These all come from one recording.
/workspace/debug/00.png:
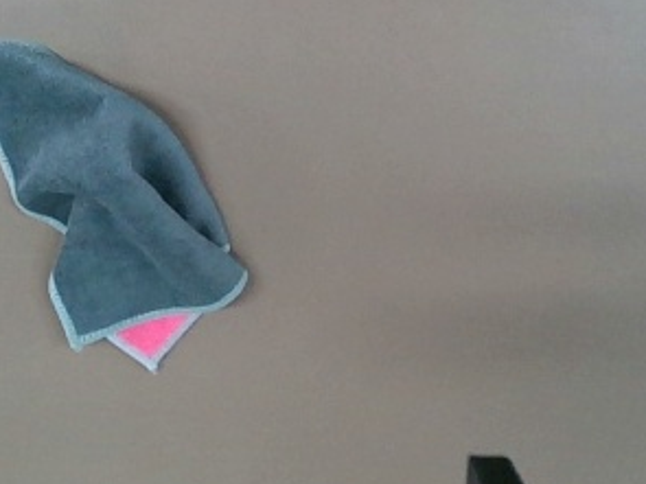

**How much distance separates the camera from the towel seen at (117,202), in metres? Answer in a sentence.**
Seen from the camera, the towel seen at (117,202) lies at a depth of 0.511 m.

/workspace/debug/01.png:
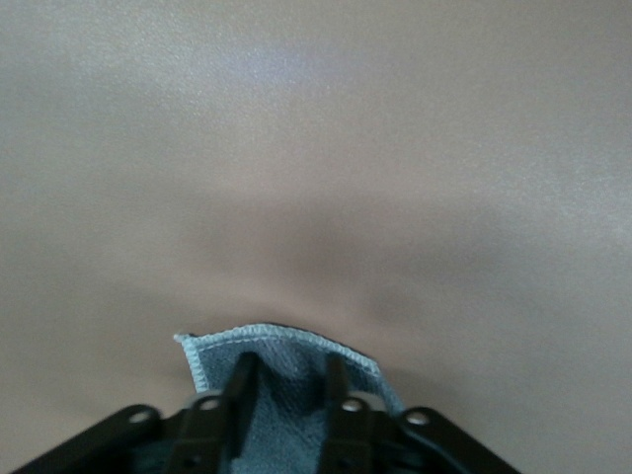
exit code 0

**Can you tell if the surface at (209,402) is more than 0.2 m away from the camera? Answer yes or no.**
No.

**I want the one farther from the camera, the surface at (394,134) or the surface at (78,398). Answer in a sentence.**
Of the surface at (394,134) and the surface at (78,398), the camera is farther from the surface at (78,398).

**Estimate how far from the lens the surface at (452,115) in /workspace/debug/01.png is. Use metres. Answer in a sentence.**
The surface at (452,115) in /workspace/debug/01.png has a depth from the camera of 0.137 m.

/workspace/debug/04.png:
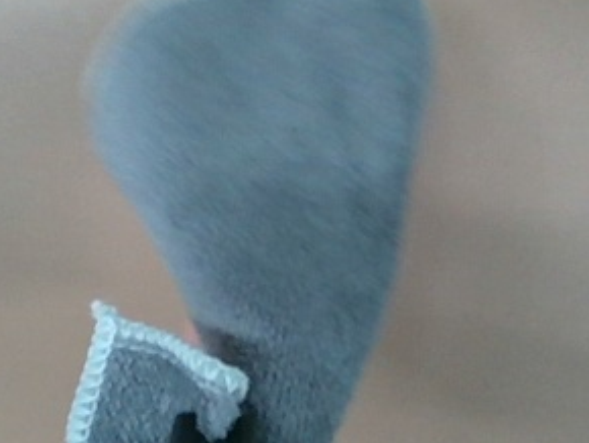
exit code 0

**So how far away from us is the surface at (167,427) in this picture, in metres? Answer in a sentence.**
Seen from the camera, the surface at (167,427) lies at a depth of 0.161 m.

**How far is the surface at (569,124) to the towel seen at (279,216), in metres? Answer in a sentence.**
The distance separating the surface at (569,124) and the towel seen at (279,216) is roughly 0.316 m.

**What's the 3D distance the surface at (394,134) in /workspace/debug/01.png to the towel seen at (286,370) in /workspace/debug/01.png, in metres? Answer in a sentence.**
In the real scene, the surface at (394,134) in /workspace/debug/01.png and the towel seen at (286,370) in /workspace/debug/01.png are separated by 0.096 m, point to point.

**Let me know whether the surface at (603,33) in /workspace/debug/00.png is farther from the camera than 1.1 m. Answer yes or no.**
No.

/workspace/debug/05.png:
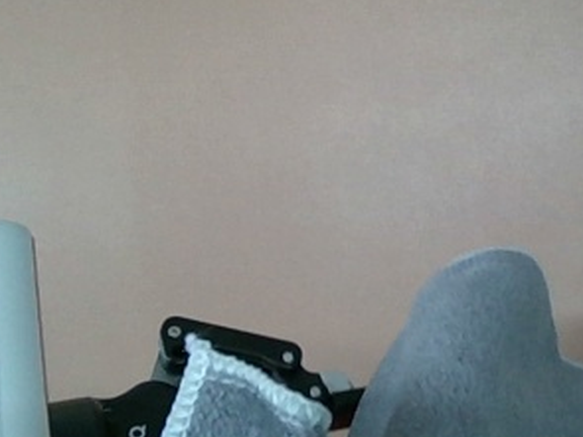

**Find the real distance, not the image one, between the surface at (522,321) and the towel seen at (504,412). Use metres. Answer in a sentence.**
The estimated distance from the towel seen at (504,412) to the surface at (522,321) is 0.028 m.

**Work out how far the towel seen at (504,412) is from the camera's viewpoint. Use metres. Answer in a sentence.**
As far as I can tell, the towel seen at (504,412) is 0.191 m from the camera.

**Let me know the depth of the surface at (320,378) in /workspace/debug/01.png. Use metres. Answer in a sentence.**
Seen from the camera, the surface at (320,378) in /workspace/debug/01.png lies at a depth of 0.146 m.

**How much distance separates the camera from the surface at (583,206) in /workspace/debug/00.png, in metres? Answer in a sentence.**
The distance between the lens and the surface at (583,206) in /workspace/debug/00.png is 0.587 m.

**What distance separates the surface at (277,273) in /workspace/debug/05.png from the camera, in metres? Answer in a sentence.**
The range from the camera to the surface at (277,273) in /workspace/debug/05.png is 0.613 m.

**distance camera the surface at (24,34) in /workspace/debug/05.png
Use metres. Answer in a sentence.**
The surface at (24,34) in /workspace/debug/05.png sits 0.727 m from the camera.

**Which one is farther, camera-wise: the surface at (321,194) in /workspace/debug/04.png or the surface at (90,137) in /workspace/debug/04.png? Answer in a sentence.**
Of the surface at (321,194) in /workspace/debug/04.png and the surface at (90,137) in /workspace/debug/04.png, the one farther from the camera is the surface at (90,137) in /workspace/debug/04.png.

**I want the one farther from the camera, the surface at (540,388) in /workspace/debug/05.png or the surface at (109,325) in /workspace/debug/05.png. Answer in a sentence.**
Of the surface at (540,388) in /workspace/debug/05.png and the surface at (109,325) in /workspace/debug/05.png, the camera is farther from the surface at (109,325) in /workspace/debug/05.png.

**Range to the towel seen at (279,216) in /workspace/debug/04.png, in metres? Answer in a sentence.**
The estimated depth of the towel seen at (279,216) in /workspace/debug/04.png from the camera is 0.203 m.

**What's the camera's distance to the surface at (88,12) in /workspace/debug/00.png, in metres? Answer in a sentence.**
The surface at (88,12) in /workspace/debug/00.png sits 0.531 m from the camera.

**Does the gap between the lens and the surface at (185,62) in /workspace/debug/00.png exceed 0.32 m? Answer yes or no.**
Yes.

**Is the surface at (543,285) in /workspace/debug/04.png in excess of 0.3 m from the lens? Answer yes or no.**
Yes.

